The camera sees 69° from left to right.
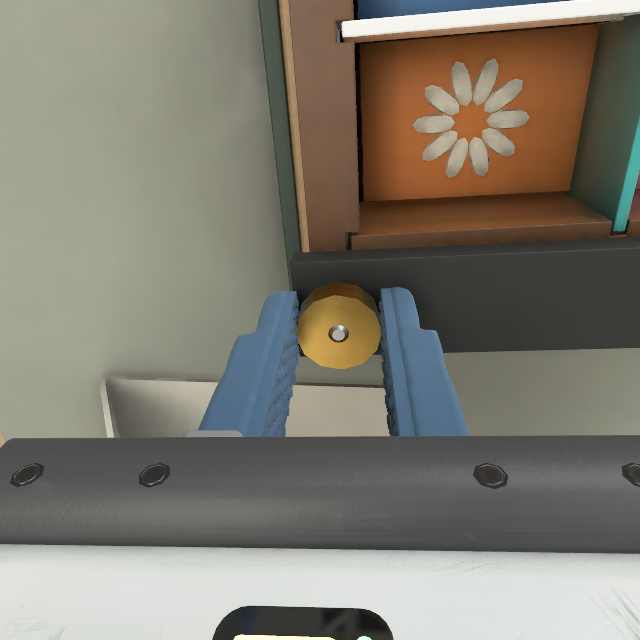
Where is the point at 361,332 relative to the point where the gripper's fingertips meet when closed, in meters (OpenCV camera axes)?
(0.007, 0.006, -0.012)

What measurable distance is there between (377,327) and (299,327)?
0.03 m

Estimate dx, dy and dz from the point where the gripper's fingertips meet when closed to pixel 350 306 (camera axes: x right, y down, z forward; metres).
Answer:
(0.003, -0.002, -0.017)

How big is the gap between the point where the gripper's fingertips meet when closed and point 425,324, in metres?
0.03

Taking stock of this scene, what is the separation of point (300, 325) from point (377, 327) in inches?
0.98

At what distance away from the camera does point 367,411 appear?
280 millimetres

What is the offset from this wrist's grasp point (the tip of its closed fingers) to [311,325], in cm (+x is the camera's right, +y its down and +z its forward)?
(-1.0, 0.4, -1.2)

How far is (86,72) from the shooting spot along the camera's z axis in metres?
0.20

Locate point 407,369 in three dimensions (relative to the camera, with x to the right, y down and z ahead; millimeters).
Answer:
(21, 12, 114)

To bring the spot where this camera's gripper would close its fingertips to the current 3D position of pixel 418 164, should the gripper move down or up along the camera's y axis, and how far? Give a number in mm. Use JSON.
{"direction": "up", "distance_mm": 59}

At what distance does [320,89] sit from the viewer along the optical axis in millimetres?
141

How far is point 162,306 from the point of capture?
0.844 ft

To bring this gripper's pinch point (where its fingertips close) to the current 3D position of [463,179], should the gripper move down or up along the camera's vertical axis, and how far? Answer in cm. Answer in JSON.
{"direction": "up", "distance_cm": 5.4}

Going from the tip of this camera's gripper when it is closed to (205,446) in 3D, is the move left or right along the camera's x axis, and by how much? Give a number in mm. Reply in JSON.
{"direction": "left", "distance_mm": 26}

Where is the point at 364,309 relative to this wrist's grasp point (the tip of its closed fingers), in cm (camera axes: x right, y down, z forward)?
(0.7, -0.1, -1.6)

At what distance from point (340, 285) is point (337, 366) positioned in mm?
28

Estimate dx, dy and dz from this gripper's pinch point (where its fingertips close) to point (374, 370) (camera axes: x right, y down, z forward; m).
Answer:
(0.025, 0.031, 0.106)

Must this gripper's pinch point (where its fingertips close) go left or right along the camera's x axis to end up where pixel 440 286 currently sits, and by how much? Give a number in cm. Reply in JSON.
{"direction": "right", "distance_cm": 3.4}

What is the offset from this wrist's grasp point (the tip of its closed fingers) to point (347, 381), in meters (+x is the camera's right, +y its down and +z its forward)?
(0.009, 0.038, 0.110)

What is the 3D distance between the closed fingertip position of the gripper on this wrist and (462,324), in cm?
4.4
